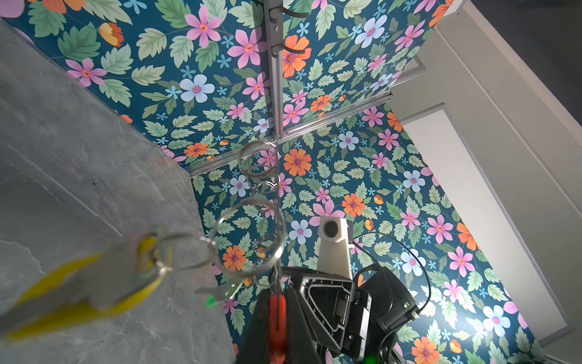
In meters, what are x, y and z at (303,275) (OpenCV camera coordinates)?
(0.023, 0.081, 0.193)

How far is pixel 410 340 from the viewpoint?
68.8 centimetres

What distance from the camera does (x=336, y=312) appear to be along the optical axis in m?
0.212

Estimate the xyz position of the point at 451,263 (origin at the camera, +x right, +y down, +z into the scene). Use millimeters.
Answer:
(638, 274, 750)

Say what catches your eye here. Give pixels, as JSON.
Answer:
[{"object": "yellow key", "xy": [94, 293]}]

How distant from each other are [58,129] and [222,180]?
22.26 inches

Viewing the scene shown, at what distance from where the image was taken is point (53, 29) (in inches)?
12.64

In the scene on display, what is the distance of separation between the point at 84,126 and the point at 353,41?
2.171ft

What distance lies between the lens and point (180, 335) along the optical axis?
1.337ft

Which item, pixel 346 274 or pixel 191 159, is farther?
pixel 191 159

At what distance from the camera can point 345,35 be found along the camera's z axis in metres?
0.553

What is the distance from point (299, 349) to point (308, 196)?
77.7 cm

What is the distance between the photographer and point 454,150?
94.4 centimetres

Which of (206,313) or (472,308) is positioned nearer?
(206,313)

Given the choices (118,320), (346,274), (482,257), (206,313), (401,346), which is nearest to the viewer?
(346,274)

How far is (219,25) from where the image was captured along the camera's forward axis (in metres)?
0.419

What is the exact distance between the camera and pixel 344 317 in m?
0.210

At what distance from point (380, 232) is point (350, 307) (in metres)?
0.643
